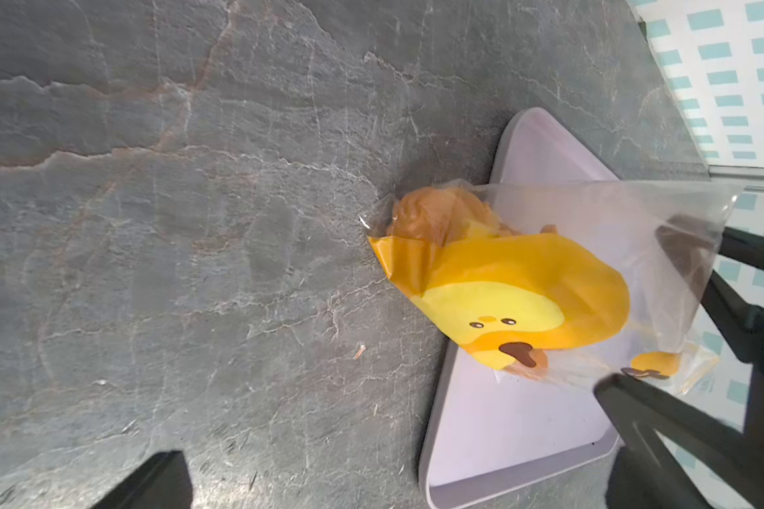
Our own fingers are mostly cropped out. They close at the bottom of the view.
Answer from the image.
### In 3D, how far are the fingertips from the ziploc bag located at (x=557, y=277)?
12.5 centimeters

